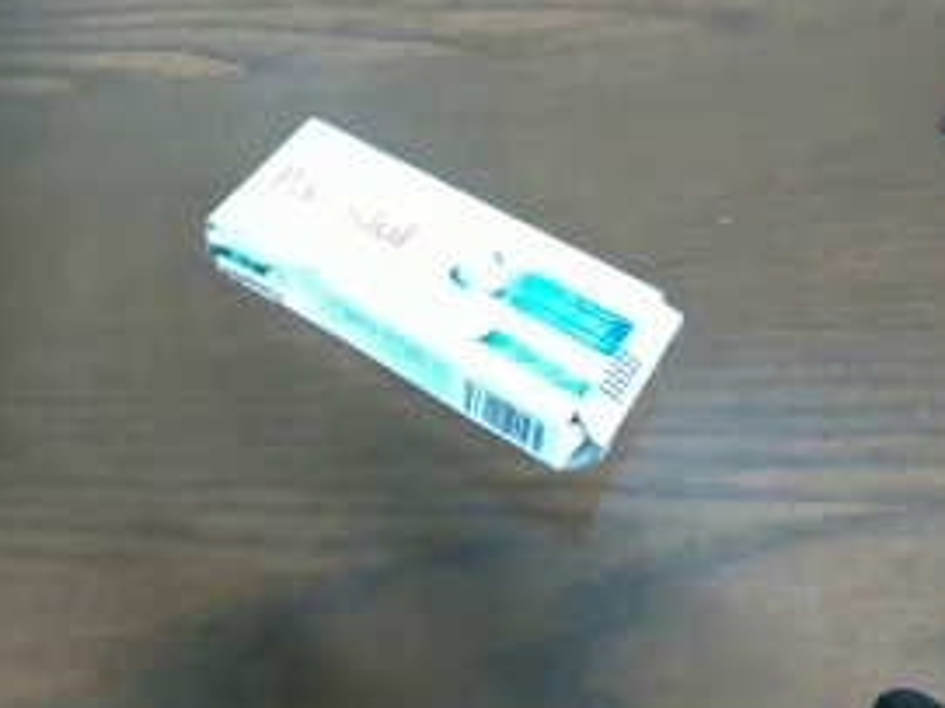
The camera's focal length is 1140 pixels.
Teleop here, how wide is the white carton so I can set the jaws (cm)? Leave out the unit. 5.1
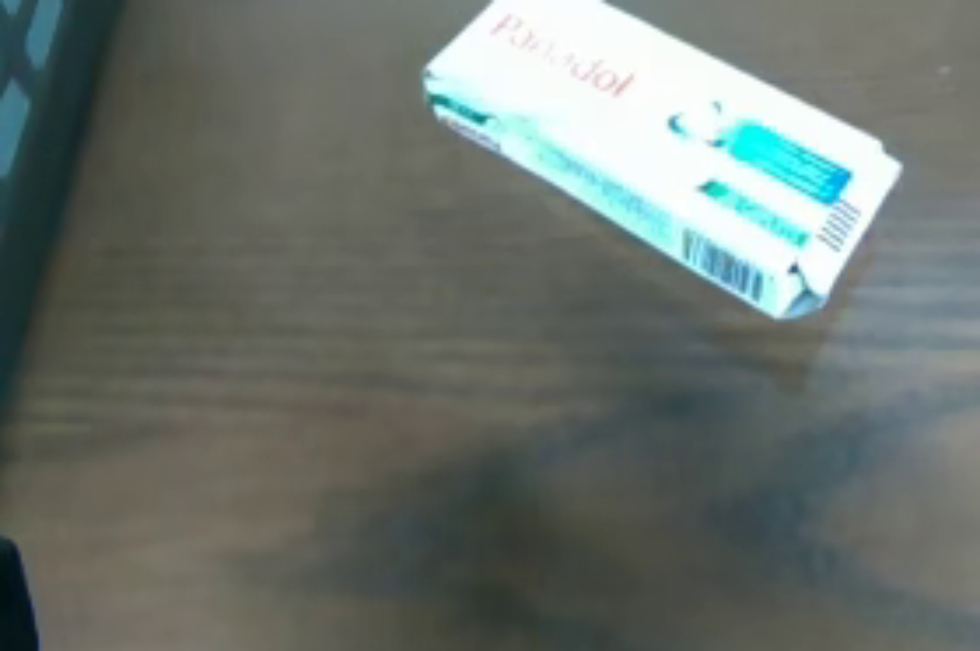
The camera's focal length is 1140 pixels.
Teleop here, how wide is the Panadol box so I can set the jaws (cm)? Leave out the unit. 5.4
